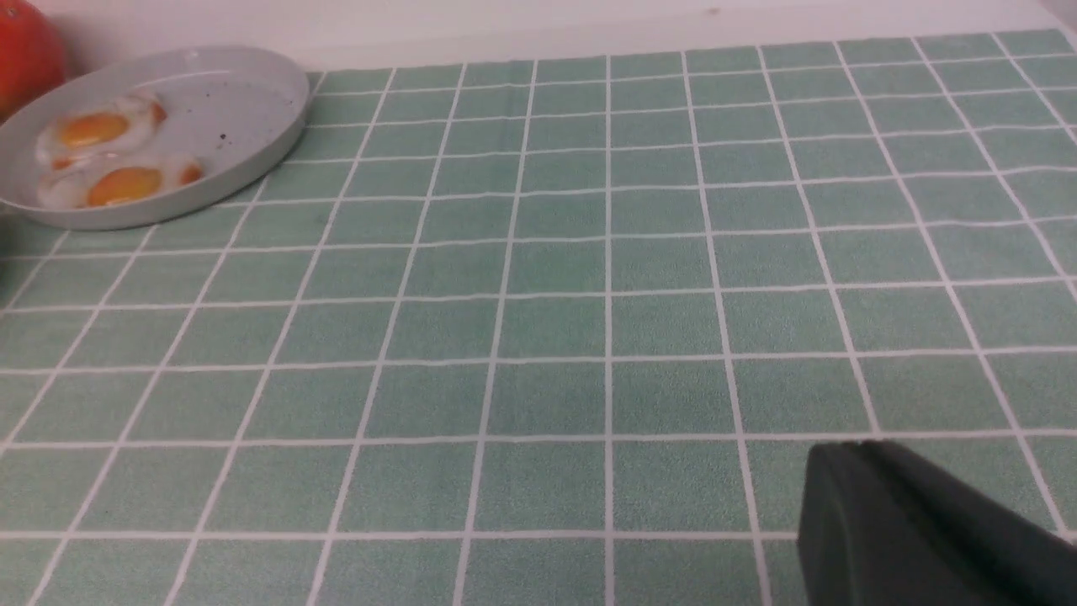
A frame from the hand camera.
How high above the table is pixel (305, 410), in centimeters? Its height is 0.0 cm.
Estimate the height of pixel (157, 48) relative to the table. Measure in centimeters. Its height is 1.9 cm.
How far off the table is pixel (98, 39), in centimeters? It's 2.9 cm up.
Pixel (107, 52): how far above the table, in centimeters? It's 1.9 cm up.
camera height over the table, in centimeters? The camera is at 23.1 cm.
